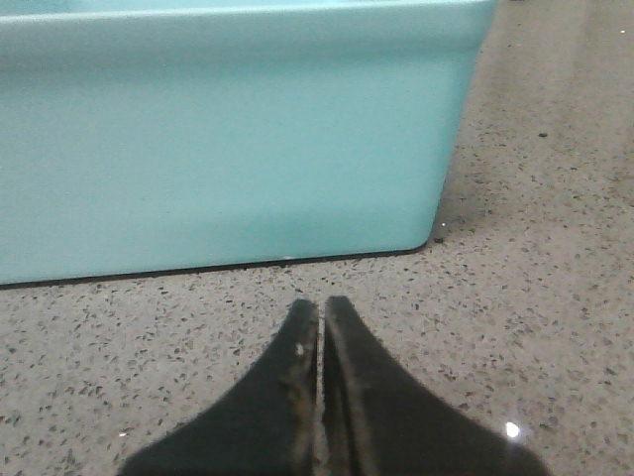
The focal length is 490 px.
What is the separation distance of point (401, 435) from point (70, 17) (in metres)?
0.134

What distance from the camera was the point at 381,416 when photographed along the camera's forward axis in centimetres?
6.6

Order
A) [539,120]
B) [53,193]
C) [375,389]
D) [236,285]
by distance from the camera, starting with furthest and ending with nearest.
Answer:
1. [539,120]
2. [236,285]
3. [53,193]
4. [375,389]

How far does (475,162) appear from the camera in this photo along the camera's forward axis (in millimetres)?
276

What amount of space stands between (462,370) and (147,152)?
0.411 ft

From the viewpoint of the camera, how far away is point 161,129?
0.511 ft

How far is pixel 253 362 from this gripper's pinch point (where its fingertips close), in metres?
0.053

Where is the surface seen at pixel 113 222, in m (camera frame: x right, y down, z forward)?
(-0.073, 0.002, 0.175)

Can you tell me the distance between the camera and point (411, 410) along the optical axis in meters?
0.069

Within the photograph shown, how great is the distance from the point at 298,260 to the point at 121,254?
0.069 m

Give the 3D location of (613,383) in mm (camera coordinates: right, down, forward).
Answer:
(95, 53, 158)

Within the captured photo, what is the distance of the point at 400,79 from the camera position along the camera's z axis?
0.506 ft

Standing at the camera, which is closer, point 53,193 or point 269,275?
point 53,193

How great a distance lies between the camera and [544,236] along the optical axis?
0.220 m

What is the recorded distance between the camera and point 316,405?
6.8cm

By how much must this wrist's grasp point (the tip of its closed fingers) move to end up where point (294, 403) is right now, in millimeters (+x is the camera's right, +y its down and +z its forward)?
(-3, -7, -48)

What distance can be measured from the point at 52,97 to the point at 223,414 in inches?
4.81

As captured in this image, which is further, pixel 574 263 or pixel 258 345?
pixel 574 263

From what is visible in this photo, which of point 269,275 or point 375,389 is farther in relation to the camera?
point 269,275

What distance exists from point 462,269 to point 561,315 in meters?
0.039

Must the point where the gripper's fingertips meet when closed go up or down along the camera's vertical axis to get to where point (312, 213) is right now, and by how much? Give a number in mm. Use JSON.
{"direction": "up", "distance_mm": 35}

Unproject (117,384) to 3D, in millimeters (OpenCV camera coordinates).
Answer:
(-63, 53, 156)

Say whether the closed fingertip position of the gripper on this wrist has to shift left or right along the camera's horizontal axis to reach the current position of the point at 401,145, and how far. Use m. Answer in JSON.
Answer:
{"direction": "right", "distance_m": 0.029}

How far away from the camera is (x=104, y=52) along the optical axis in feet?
0.458

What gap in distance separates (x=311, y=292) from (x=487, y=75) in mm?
285

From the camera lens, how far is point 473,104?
345 mm

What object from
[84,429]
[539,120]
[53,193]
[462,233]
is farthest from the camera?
[539,120]
